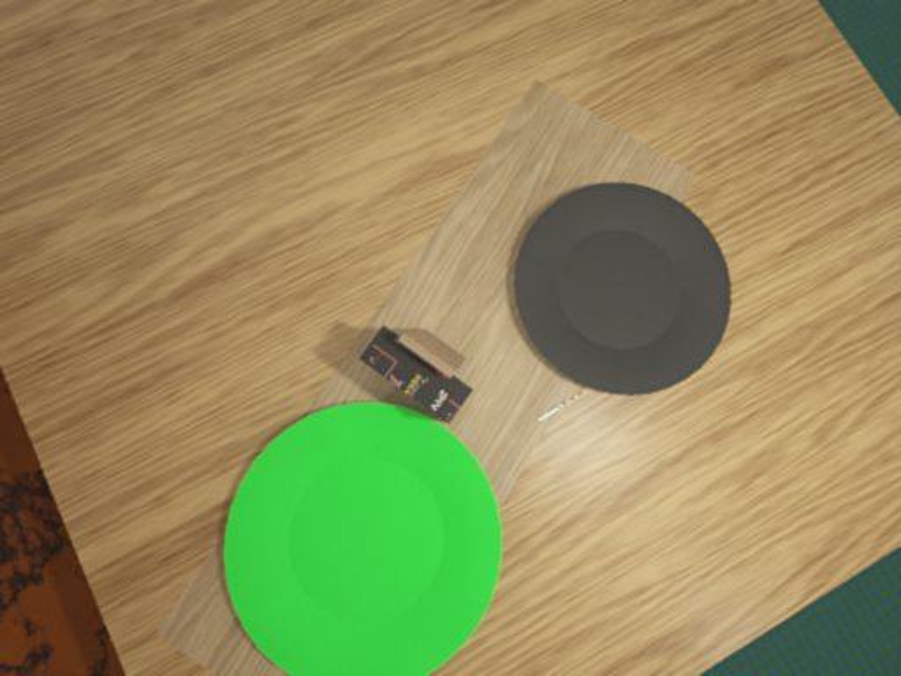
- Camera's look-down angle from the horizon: 81°
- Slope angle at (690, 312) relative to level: 18°
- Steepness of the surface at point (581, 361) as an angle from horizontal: 12°
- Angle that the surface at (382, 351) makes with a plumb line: 90°
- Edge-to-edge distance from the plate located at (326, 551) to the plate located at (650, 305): 118 millimeters
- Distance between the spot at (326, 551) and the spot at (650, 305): 413 millimeters
